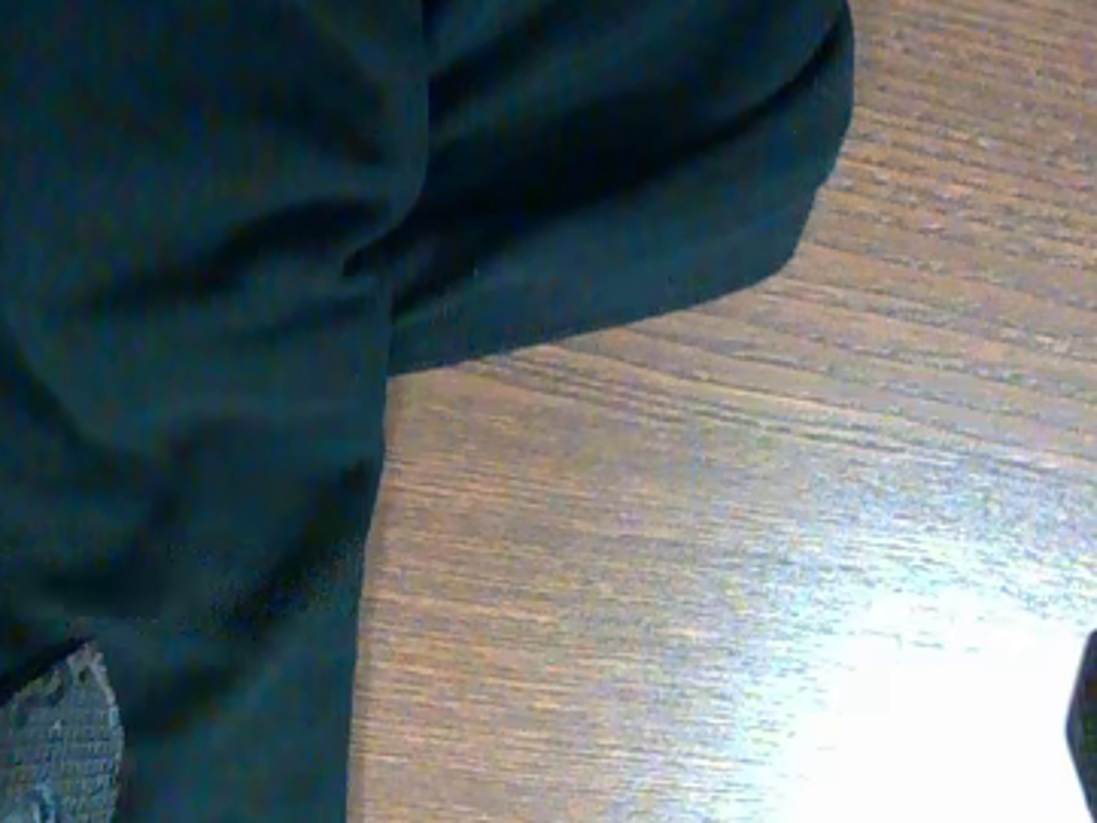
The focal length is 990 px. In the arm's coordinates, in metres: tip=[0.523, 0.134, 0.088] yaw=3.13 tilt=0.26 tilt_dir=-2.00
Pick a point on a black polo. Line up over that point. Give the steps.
Black polo: pixel (83, 247)
Where the gripper would land: (541, 410)
Gap right in the picture ≈ -0.071 m
Gap up in the picture ≈ 0.033 m
Picture right, in the arm's axes = (cos(yaw), sin(yaw)) = (cos(3.13), sin(3.13)) = (-1.000, 0.012)
Picture up, in the arm's axes = (-sin(yaw), cos(yaw)) = (-0.012, -1.000)
Move = gap right · picture right + gap up · picture up = -0.071 · (-1.000, 0.012) + 0.033 · (-0.012, -1.000) = (0.071, -0.034) m
Target = tip + move = (0.523, 0.134) + (0.071, -0.034) = (0.594, 0.100) m
Distance to move = √(0.071² + (-0.034)²) = 0.079 m
Lined up before moving (within 0.02 m)? 0.079 ≥ 0.02, so no
